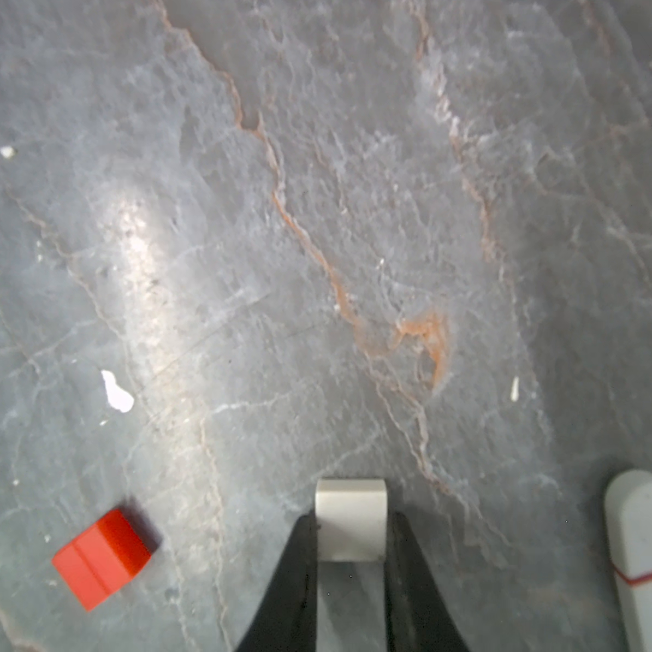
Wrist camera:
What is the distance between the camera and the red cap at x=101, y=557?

9.1 cm.

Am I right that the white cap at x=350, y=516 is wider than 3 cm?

No.

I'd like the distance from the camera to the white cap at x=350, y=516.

9.1 cm.

